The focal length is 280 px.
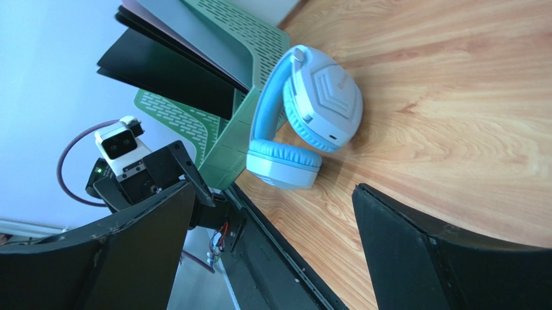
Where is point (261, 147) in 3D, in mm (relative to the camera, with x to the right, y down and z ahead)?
(-13, -8, 330)

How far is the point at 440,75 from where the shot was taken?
0.255 m

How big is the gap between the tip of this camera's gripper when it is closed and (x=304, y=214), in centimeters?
24.1

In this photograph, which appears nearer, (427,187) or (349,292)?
(427,187)

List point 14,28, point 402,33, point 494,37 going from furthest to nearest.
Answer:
point 14,28 → point 402,33 → point 494,37

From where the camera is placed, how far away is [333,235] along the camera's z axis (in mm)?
315

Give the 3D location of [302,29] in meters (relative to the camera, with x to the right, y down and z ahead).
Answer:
(0.064, -0.270, 0.600)

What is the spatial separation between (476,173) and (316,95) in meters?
0.156

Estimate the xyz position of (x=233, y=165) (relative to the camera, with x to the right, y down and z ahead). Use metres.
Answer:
(-0.088, 0.026, 0.626)

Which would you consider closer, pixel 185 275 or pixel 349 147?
pixel 349 147

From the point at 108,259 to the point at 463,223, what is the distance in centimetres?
22.3

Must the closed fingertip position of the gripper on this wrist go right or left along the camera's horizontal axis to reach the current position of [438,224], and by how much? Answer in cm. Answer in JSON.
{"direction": "right", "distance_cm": 5.3}

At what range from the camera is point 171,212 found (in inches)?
4.71

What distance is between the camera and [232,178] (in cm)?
66.3

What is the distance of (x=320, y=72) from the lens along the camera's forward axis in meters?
0.307

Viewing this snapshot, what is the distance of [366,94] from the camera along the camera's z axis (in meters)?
0.341

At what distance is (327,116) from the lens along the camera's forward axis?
0.284m

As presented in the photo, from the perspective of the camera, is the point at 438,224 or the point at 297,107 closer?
the point at 438,224

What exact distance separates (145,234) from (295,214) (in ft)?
1.041

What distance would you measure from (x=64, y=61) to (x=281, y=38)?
557mm

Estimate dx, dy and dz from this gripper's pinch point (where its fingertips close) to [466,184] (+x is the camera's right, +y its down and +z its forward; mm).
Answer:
(146, 6, 57)

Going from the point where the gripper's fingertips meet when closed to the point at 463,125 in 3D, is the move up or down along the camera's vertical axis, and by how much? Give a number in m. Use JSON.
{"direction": "up", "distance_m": 0.040}

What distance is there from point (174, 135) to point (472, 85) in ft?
2.452

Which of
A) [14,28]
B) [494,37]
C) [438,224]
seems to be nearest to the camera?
[438,224]

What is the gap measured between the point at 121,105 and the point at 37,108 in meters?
0.193

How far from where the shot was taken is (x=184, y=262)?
81.6 cm

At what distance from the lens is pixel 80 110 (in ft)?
2.412
